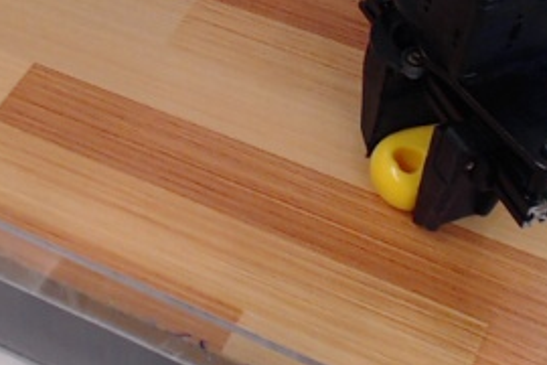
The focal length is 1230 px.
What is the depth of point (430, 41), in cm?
37.5
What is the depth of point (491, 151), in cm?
36.7
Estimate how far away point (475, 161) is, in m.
0.37
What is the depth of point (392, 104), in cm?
41.7
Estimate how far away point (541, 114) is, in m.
0.36
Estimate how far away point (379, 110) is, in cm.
41.7
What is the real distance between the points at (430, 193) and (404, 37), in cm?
5.1
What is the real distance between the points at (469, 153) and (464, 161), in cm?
0.3
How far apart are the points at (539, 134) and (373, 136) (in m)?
0.08
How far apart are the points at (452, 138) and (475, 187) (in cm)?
1.9
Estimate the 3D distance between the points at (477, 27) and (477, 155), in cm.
4.1
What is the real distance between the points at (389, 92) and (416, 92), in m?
0.01
